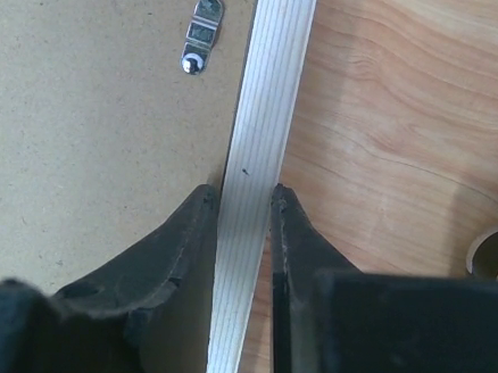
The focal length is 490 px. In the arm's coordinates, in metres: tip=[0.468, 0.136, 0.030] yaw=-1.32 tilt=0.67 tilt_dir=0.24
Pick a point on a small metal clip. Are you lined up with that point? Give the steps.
Small metal clip: at (209, 9)
Where the gripper would land, going straight down: (237, 199)
Error right in the image ≈ -0.007 m
Error up in the image ≈ 0.057 m
Image right, in the arm's axes = (cos(yaw), sin(yaw)) = (cos(-1.32), sin(-1.32)) = (0.248, -0.969)
Image up, in the arm's axes = (-sin(yaw), cos(yaw)) = (0.969, 0.248)
Move = error right · image right + error up · image up = -0.007 · (0.248, -0.969) + 0.057 · (0.969, 0.248) = (0.053, 0.021) m
Goal = tip + move = (0.468, 0.136) + (0.053, 0.021) = (0.521, 0.157) m
Distance to move = √(0.053² + 0.021²) = 0.057 m
Lined up (within 0.02 m)? 0.057 ≥ 0.02, so no
